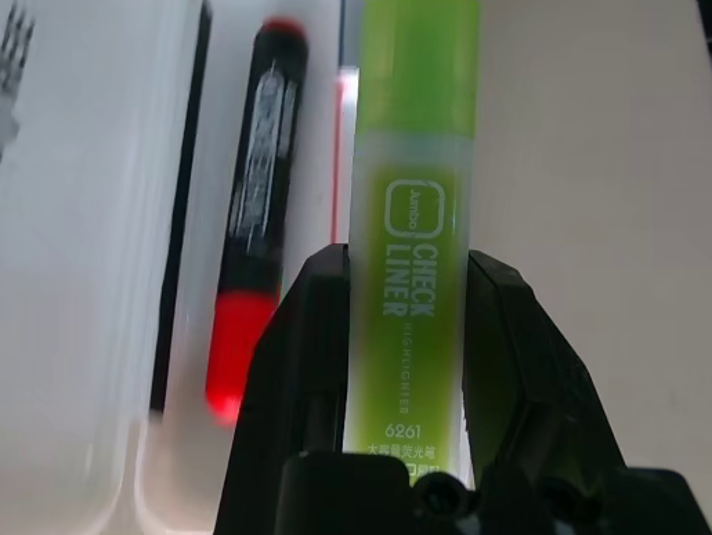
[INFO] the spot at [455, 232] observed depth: 10.3 centimetres
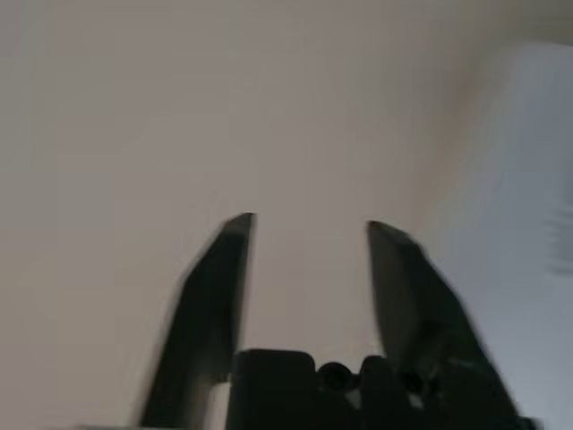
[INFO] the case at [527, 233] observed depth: 14.7 centimetres
